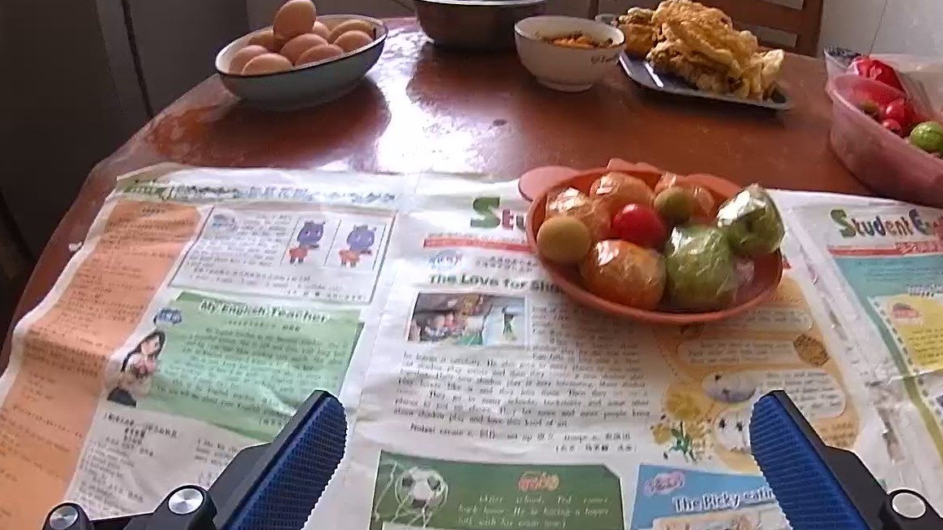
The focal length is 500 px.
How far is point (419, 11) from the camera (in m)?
0.53
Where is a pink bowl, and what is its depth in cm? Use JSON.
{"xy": [884, 153], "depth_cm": 39.1}
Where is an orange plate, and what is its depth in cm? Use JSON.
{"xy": [759, 291], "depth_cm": 27.1}
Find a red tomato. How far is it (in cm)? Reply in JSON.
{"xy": [636, 222], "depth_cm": 28.1}
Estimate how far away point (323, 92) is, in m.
0.42
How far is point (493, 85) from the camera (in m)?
0.49
